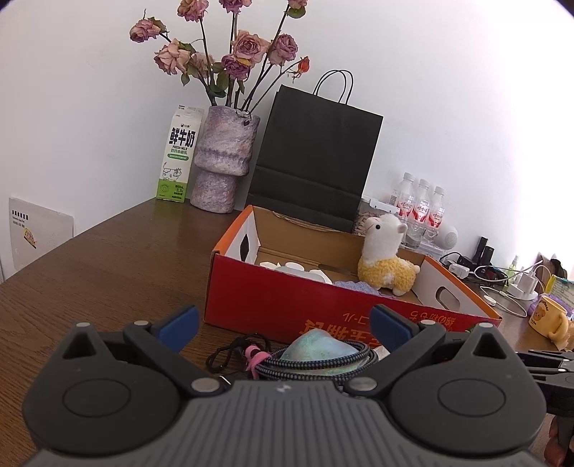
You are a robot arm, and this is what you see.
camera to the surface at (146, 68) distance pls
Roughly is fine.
57 cm, roughly.

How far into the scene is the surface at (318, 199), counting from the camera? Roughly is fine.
That's 60 cm.

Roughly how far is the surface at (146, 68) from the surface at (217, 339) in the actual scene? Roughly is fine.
About 76 cm, straight-line.

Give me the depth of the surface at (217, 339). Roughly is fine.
Close to 22 cm.

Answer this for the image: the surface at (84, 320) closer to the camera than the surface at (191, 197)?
Yep.

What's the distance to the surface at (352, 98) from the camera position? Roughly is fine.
64 cm from the camera.

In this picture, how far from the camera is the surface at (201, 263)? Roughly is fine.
Looks like 34 cm.

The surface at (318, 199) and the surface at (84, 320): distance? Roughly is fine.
Around 52 cm.

